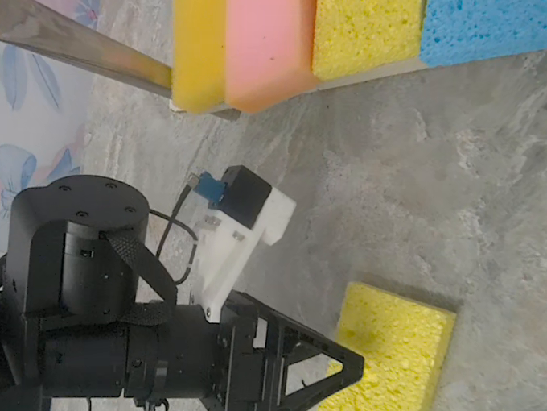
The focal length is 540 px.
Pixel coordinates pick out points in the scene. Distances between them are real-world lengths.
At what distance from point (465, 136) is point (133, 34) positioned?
475 millimetres

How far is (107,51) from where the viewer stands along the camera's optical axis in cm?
43.6

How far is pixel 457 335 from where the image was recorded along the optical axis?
1.213 ft

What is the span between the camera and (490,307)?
0.360 metres

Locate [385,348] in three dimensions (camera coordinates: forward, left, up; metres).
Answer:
(0.382, -0.074, -0.094)

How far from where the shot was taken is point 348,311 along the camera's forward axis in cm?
40.6

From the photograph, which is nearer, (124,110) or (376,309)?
(376,309)

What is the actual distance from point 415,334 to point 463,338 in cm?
2.9

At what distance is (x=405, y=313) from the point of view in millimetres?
379

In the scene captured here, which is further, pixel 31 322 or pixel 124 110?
pixel 124 110

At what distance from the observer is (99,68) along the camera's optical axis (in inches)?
17.17

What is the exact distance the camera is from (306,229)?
0.468m

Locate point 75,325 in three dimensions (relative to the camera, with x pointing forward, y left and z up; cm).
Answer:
(28.2, 11.0, -6.2)

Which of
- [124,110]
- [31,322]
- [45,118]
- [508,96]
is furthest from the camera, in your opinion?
[45,118]

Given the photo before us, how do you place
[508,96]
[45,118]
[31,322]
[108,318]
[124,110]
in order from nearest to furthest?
[31,322] → [108,318] → [508,96] → [124,110] → [45,118]

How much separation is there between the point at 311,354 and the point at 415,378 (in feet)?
0.231

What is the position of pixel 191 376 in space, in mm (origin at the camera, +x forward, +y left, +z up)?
(315, 51, -97)

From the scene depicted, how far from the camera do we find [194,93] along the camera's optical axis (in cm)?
45.1

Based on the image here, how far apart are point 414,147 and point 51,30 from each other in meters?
0.281

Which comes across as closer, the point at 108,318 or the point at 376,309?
the point at 108,318

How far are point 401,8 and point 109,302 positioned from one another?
0.235 meters

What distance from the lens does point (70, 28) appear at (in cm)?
41.1

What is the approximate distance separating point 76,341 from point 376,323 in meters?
0.209
